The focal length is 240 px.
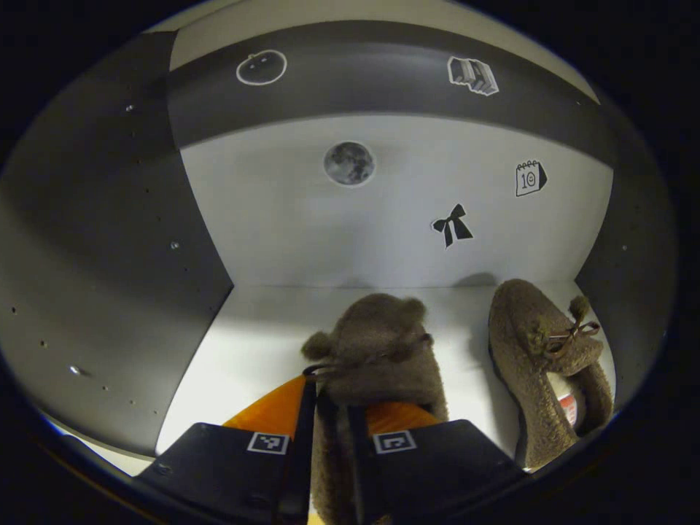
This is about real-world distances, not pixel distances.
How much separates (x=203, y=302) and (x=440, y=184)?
26.6cm

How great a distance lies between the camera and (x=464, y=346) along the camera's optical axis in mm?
191

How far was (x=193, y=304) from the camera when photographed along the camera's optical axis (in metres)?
0.20

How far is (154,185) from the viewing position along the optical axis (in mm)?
135

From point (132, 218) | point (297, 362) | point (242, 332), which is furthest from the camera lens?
point (242, 332)

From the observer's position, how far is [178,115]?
125 mm

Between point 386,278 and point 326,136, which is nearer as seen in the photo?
point 326,136

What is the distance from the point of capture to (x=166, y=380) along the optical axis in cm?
13.4

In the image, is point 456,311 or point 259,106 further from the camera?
point 456,311

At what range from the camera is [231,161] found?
0.542 ft

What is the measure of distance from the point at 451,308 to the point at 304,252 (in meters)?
0.17

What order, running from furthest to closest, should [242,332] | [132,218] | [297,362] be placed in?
1. [242,332]
2. [297,362]
3. [132,218]

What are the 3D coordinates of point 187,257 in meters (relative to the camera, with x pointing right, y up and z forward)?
(-0.159, 0.006, 0.190)

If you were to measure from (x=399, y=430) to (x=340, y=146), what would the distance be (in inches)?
7.87

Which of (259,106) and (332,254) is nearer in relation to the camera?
(259,106)

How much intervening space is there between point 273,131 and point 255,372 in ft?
0.77

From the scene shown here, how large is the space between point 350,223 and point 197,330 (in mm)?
201

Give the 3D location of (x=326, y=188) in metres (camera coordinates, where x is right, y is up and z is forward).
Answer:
(-0.019, 0.070, 0.184)

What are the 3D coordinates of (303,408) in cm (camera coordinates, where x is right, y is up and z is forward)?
(-2.0, -7.8, 8.8)

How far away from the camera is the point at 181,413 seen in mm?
123

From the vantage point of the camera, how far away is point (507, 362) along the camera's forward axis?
131 mm

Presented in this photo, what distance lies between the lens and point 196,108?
12.4cm

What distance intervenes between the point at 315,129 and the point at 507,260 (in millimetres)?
243
